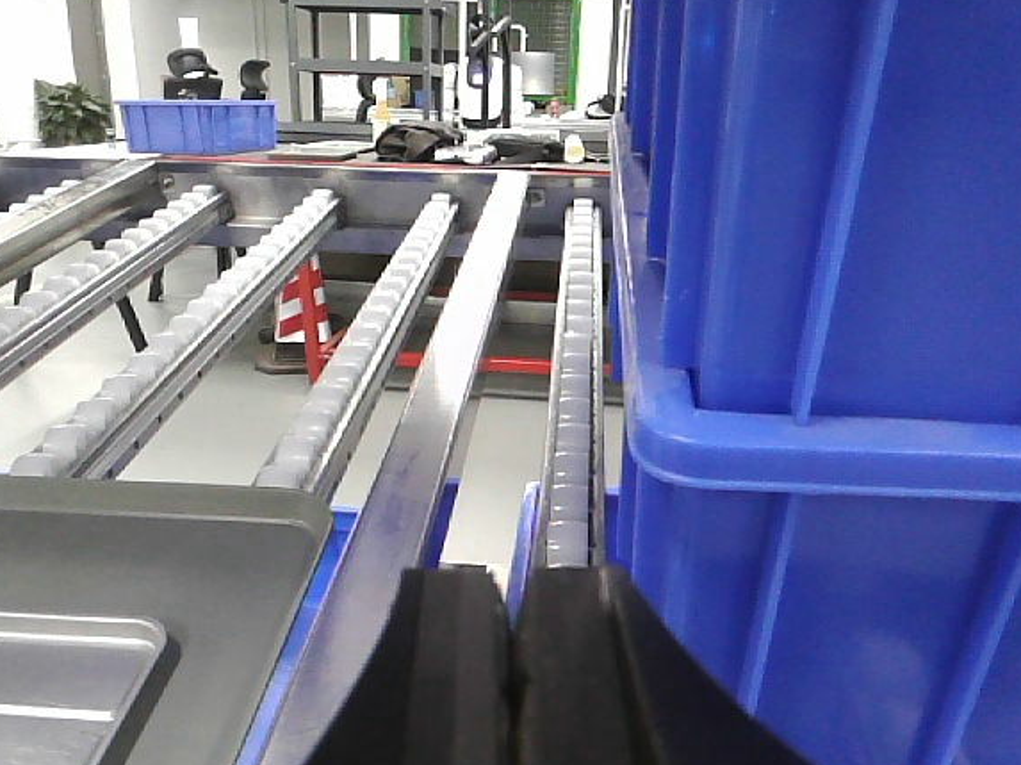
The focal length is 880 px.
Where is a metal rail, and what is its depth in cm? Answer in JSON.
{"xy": [389, 541], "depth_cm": 37.9}
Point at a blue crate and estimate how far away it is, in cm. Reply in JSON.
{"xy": [865, 573], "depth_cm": 26.0}
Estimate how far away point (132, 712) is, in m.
0.35
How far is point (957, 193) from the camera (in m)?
0.22
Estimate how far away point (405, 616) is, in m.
0.10
